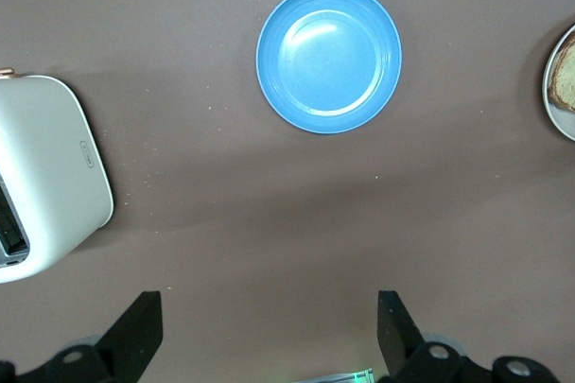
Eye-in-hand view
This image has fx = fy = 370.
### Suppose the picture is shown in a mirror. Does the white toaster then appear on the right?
yes

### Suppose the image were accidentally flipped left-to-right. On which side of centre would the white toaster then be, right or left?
right

